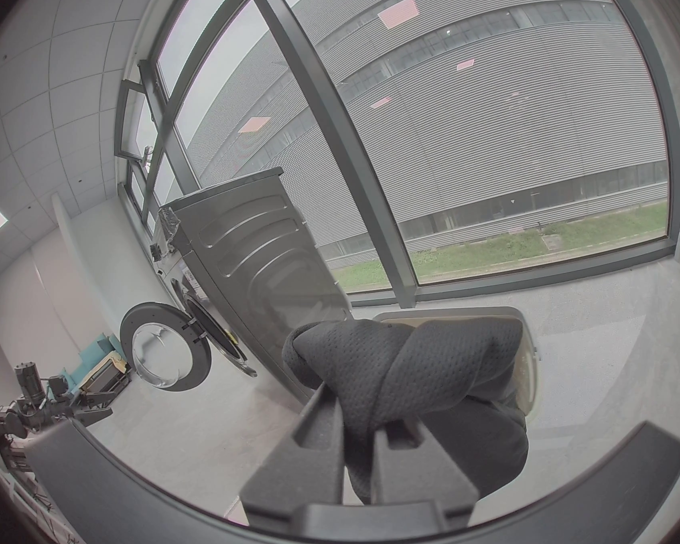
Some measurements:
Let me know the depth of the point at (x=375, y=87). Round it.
66 cm
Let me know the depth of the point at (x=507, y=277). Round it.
78 cm
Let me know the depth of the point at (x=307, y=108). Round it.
81 cm
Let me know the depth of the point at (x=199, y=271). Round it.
43 cm
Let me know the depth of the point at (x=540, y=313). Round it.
59 cm
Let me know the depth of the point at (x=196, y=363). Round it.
80 cm
